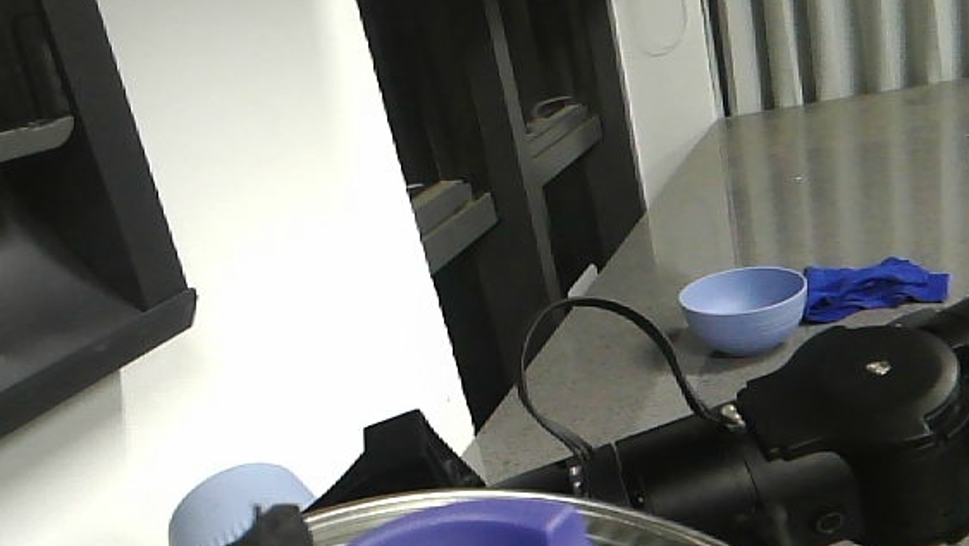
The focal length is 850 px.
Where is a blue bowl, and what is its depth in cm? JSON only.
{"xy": [735, 314], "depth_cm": 92.3}
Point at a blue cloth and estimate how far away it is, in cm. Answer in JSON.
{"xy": [839, 291], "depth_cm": 103.9}
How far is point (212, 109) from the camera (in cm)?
60.0
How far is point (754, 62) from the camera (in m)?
2.388
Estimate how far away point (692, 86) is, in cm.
241.2
